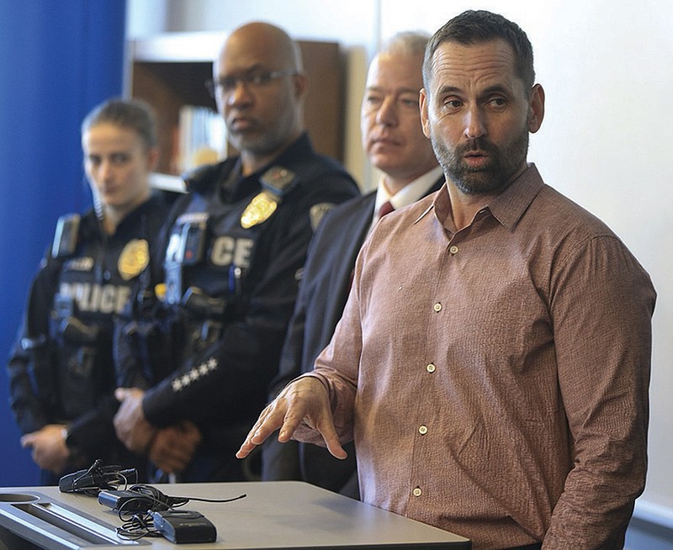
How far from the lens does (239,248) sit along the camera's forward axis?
494 centimetres

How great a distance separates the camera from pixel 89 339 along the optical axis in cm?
567

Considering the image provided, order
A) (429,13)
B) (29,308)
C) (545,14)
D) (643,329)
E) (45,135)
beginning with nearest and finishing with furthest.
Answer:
(643,329) < (545,14) < (429,13) < (29,308) < (45,135)

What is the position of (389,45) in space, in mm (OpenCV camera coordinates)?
(113, -493, 4256)

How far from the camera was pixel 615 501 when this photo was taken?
2678mm

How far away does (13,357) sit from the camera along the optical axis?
601 cm

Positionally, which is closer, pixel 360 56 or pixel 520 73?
pixel 520 73

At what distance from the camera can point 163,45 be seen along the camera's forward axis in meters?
6.76

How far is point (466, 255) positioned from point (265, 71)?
7.33 feet

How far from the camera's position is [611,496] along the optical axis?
2676 millimetres

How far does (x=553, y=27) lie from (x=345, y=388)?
1.27m

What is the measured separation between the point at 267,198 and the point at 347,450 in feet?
3.91

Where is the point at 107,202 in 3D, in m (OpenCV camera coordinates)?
(-0.68, -0.22, 5.86)

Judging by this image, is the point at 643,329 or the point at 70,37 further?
the point at 70,37

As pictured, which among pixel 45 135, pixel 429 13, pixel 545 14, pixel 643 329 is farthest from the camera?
pixel 45 135

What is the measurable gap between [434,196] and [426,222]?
0.15 ft

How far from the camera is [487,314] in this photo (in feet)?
9.29

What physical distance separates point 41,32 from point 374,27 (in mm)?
2070

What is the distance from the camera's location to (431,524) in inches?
112

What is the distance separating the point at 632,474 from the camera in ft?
8.85

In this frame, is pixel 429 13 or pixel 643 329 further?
pixel 429 13

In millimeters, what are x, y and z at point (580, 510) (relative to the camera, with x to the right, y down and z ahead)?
(329, 319, 2673)

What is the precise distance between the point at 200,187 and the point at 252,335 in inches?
27.6
